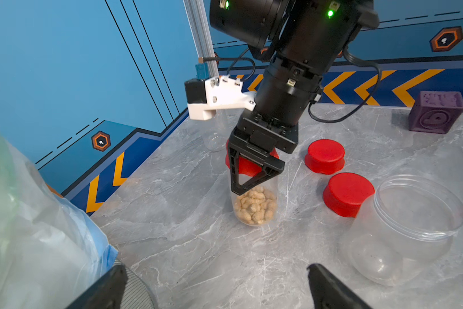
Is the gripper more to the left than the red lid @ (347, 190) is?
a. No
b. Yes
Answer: b. Yes
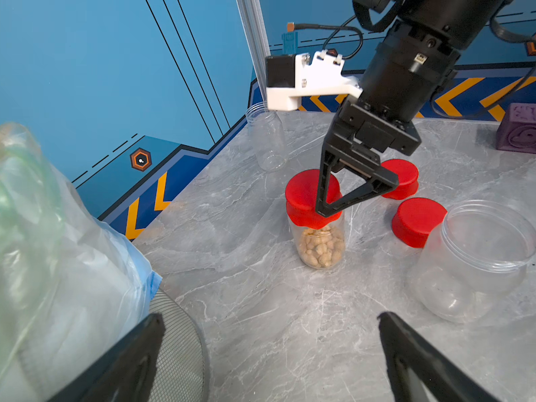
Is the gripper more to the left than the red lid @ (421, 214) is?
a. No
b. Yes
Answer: b. Yes
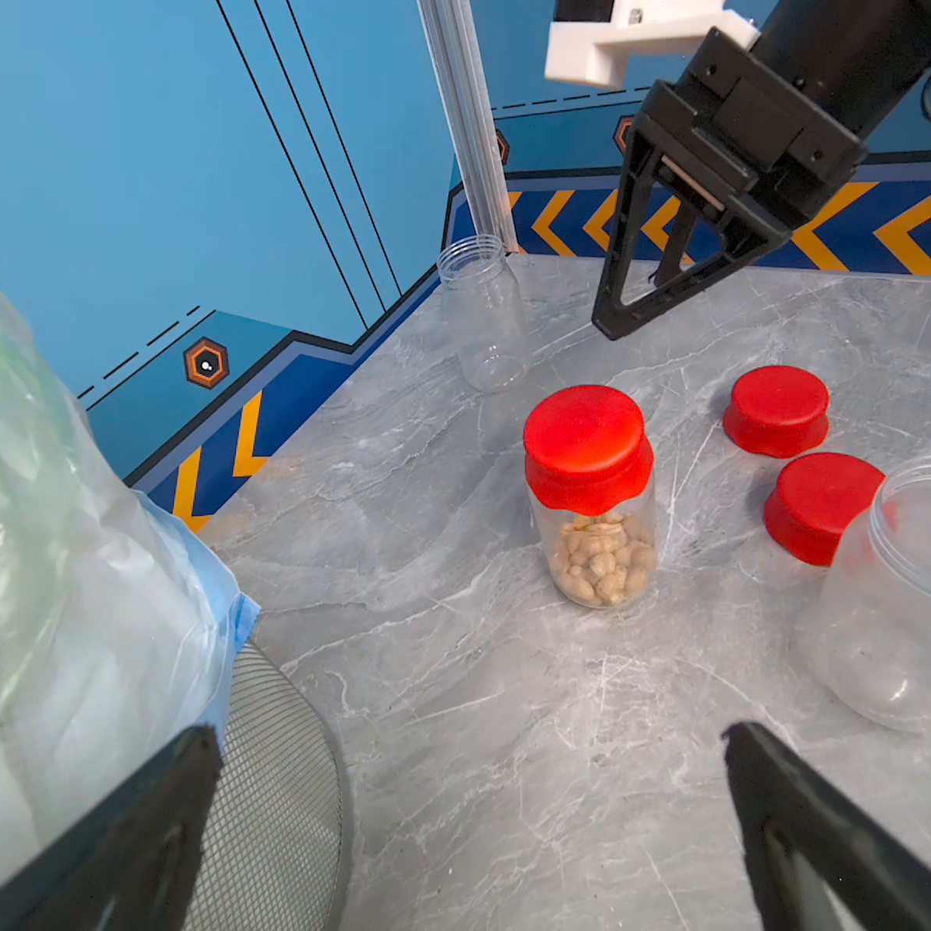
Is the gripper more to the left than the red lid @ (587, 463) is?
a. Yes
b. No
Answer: a. Yes
